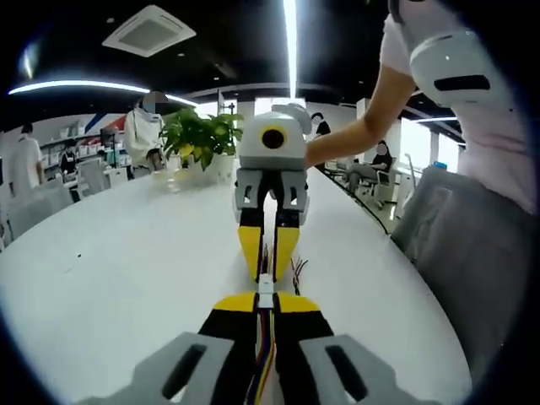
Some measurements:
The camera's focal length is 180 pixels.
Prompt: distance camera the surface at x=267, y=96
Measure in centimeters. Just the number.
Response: 483.6

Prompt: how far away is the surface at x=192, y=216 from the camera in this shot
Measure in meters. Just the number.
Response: 0.401

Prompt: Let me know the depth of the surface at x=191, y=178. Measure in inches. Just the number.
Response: 24.9

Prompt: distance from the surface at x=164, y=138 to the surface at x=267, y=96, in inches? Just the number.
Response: 211.8

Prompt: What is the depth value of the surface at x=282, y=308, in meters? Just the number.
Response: 0.085

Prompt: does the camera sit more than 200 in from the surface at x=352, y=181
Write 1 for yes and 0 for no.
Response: 0

